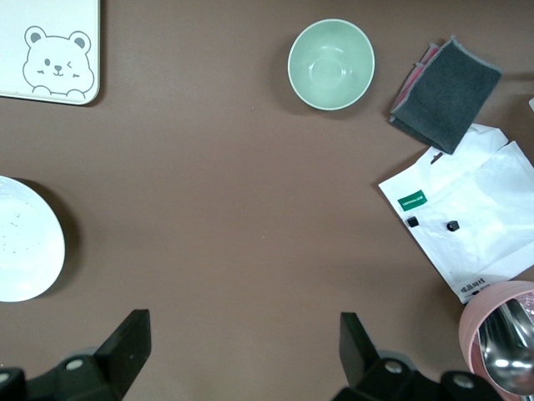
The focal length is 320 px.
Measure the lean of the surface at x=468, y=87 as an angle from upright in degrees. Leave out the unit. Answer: 85
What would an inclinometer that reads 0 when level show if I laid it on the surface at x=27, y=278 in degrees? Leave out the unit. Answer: 29
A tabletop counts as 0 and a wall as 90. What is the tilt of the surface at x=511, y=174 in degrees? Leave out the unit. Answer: 1
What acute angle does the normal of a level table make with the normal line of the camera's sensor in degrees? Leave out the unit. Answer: 11
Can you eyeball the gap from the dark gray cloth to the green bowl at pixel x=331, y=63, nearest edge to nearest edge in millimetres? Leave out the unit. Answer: 56
